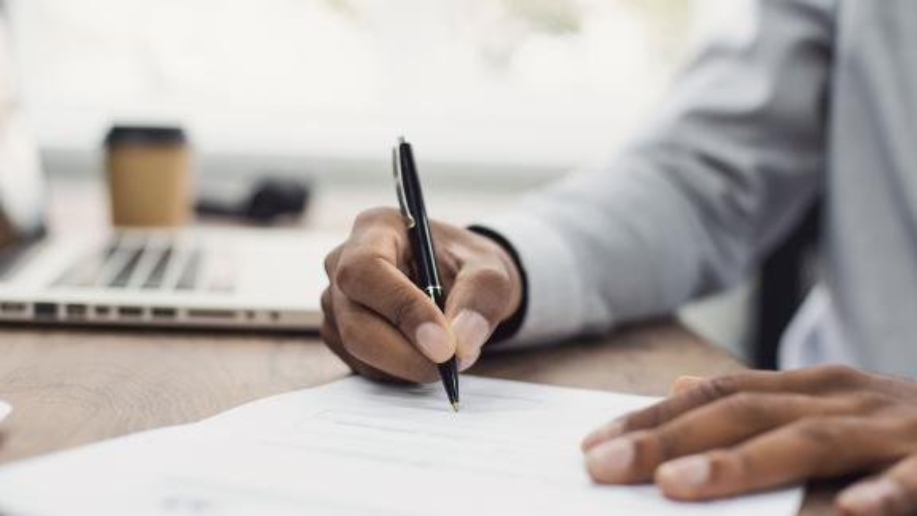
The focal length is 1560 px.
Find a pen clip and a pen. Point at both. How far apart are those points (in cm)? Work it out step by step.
Pen clip: at (401, 185), depth ~ 80.0 cm
Pen: at (421, 249), depth ~ 77.5 cm
Difference across the image ~ 3.4 cm
Depth difference = 80.0 - 77.5 = 2.5 cm
Total distance = sqrt(difference across the image**2 + depth difference**2) = sqrt(3.4**2 + 2.5**2) = 4.2 cm
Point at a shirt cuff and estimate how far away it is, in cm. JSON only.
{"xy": [540, 279], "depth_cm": 86.2}
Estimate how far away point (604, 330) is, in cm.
90.4
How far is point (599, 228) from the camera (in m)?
0.938
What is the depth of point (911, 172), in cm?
102.9
